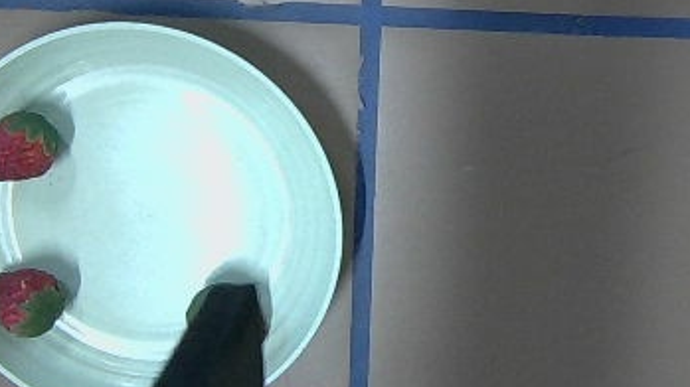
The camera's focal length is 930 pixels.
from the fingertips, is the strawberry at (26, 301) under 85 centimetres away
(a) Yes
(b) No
(a)
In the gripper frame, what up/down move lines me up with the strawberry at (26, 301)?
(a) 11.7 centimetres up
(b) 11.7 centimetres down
(b)
